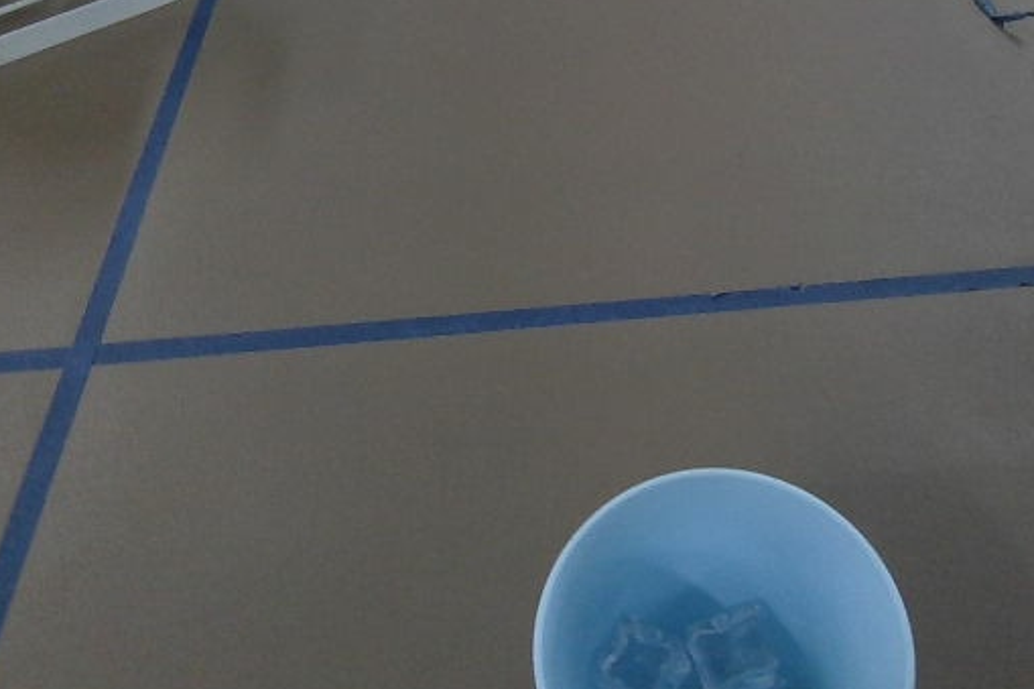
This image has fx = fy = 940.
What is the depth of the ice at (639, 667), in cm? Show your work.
Real size ≈ 2.0 cm
Edges: (607, 653), (680, 685)
Size in pixels = √((680 - 607)² + (685 - 653)²) = 80 px
Distance from the camera = focal length × real size / size in pixels = 940 × 2.0 / 80 = 23.5 cm
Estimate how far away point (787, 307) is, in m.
0.35
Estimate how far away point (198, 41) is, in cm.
47.2
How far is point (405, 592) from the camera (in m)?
0.29
